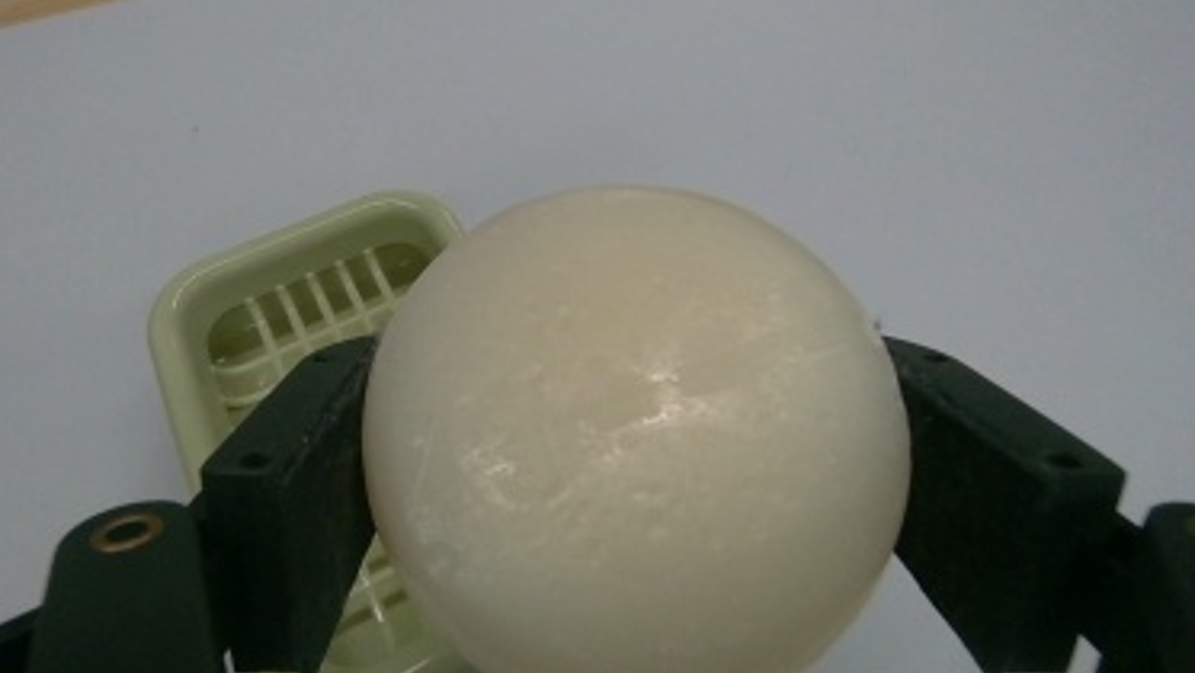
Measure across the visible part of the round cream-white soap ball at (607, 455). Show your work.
Physical size ≈ 6.1 cm
Endpoints: (366, 455), (908, 455)
Size in pixels = 908 − 366 = 542 px
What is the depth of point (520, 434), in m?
0.072
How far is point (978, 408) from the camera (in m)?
0.077
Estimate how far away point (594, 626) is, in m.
0.066
